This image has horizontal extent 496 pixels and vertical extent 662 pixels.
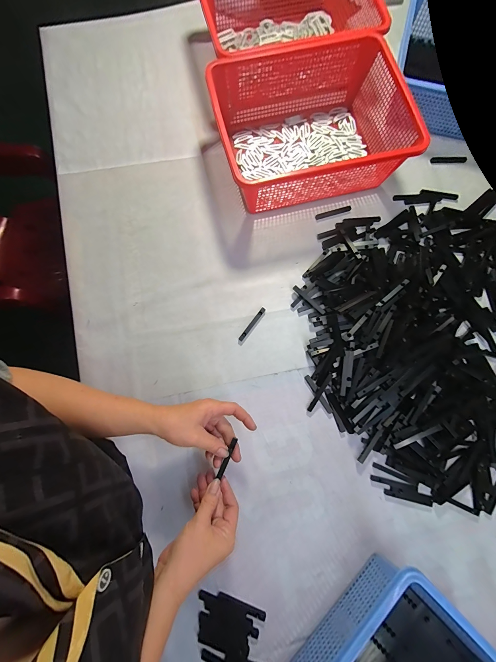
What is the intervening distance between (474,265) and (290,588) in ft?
2.23

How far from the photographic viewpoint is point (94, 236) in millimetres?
528

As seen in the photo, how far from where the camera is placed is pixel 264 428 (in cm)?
45.4

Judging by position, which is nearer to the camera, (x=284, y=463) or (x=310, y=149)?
(x=284, y=463)

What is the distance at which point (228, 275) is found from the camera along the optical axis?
1.696 ft

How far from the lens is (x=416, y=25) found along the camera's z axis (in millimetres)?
646

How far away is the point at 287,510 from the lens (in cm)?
42.7

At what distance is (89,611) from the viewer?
174 mm

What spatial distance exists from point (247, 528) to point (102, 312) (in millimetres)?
457

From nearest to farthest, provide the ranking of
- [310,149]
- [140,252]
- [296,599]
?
1. [296,599]
2. [140,252]
3. [310,149]

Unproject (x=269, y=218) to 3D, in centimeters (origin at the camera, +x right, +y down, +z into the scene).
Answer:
(4.6, -23.8, 54.9)

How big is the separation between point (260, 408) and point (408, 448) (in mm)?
259

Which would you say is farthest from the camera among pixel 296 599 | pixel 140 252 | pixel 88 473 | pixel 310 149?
pixel 310 149

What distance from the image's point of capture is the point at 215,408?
0.37 metres

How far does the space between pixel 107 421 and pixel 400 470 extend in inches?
18.18

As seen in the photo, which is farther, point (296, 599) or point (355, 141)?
point (355, 141)

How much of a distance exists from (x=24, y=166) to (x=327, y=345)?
1087 millimetres

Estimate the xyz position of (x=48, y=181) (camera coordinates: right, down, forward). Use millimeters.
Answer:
(-686, -515, 892)

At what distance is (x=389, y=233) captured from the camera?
535mm

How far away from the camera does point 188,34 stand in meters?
0.70

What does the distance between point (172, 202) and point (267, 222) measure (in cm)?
20.5

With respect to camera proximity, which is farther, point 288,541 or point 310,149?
point 310,149

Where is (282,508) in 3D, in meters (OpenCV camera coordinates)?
(0.057, 0.292, 0.427)
